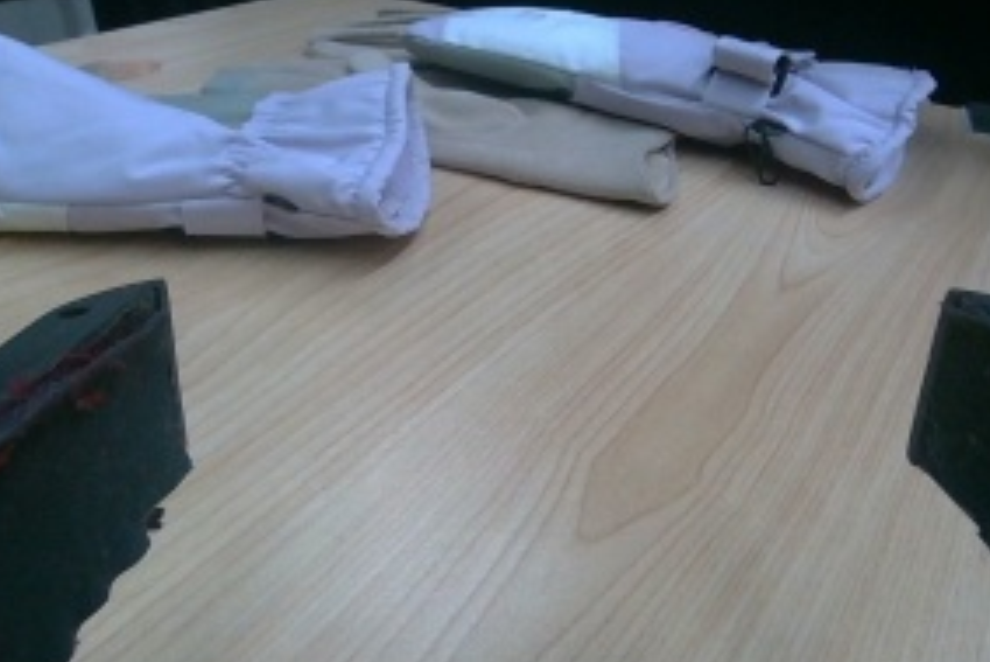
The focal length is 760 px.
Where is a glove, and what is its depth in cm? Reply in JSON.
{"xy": [729, 89], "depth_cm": 31.7}
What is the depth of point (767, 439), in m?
0.189
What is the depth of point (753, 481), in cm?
17.7
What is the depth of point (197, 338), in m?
0.222
